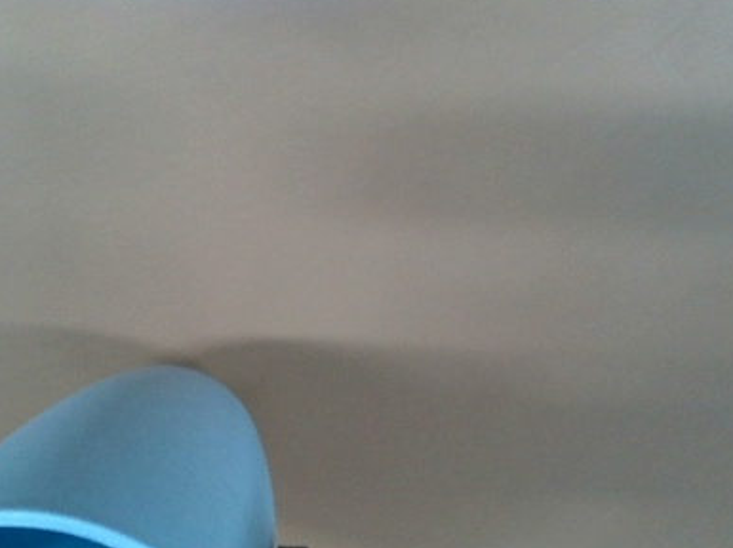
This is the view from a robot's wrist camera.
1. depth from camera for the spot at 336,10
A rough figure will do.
about 20 centimeters
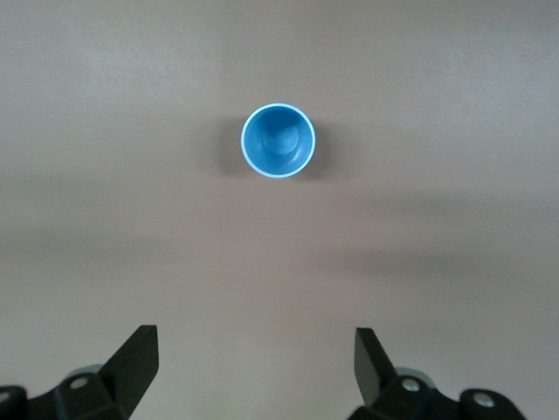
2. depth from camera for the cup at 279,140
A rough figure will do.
about 46 centimeters
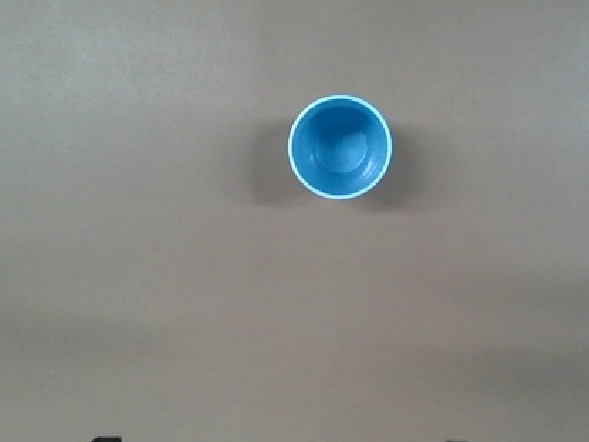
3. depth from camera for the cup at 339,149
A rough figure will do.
about 52 centimeters
